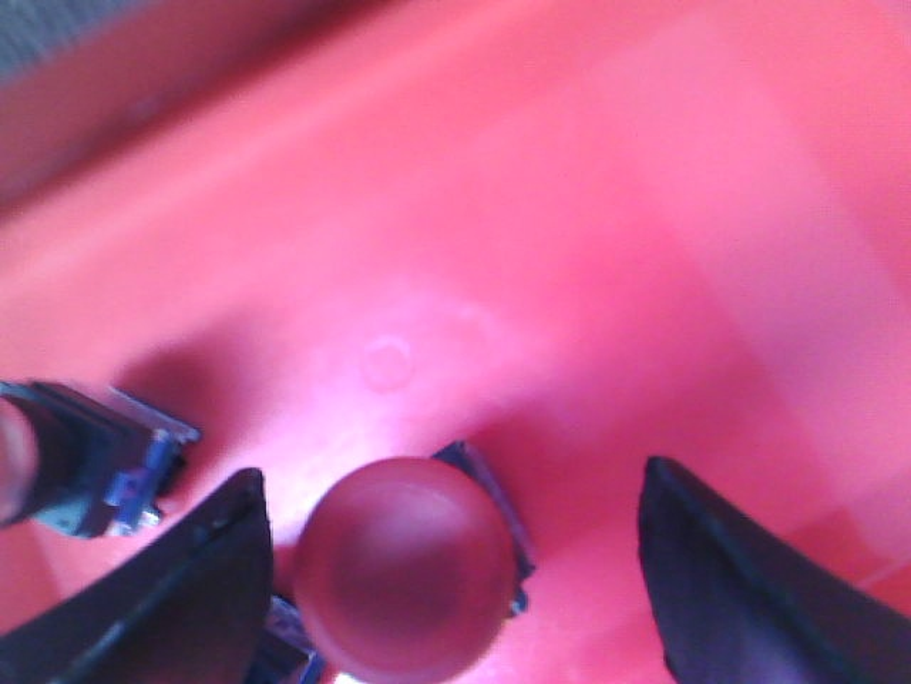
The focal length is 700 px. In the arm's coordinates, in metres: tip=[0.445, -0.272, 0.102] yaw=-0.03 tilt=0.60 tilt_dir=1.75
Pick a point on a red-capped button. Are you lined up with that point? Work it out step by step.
Red-capped button: at (404, 566)
Where the gripper would land, going straight down: (469, 518)
Gap right in the image ≈ -0.011 m
Gap up in the image ≈ -0.007 m
Image right, in the arm's axes = (cos(yaw), sin(yaw)) = (cos(-0.03), sin(-0.03)) = (1.000, -0.030)
Image up, in the arm's axes = (-sin(yaw), cos(yaw)) = (0.030, 1.000)
Move = gap right × image right + gap up × image up = -0.011 × (1.000, -0.030) + (-0.007) × (0.030, 1.000) = (-0.011, -0.007) m
Goal = tip + move = (0.445, -0.272) + (-0.011, -0.007) = (0.434, -0.279) m
Length of the move = √((-0.011)² + (-0.007)²) = 0.013 m
Lined up (within 0.02 m)? 0.013 < 0.02, so yes
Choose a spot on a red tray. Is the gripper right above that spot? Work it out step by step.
Red tray: at (598, 215)
Where the gripper would land, going straight down: (469, 518)
Gap right in the image ≈ 0.029 m
Gap up in the image ≈ 0.080 m
Image right, in the arm's axes = (cos(yaw), sin(yaw)) = (cos(-0.03), sin(-0.03)) = (1.000, -0.030)
Image up, in the arm's axes = (-sin(yaw), cos(yaw)) = (0.030, 1.000)
Move = gap right × image right + gap up × image up = 0.029 × (1.000, -0.030) + 0.080 × (0.030, 1.000) = (0.031, 0.079) m
Goal = tip + move = (0.445, -0.272) + (0.031, 0.079) = (0.476, -0.193) m
Length of the move = √(0.031² + 0.079²) = 0.085 m
Lined up (within 0.02 m)? 0.085 ≥ 0.02, so no
